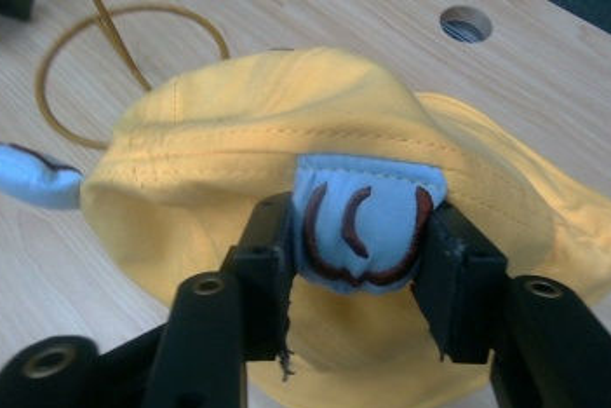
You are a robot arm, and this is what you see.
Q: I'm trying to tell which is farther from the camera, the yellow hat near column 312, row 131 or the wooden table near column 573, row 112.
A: the wooden table
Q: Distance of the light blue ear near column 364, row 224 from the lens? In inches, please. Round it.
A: 4 inches
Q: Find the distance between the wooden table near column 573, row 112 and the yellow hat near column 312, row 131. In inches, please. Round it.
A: 12 inches
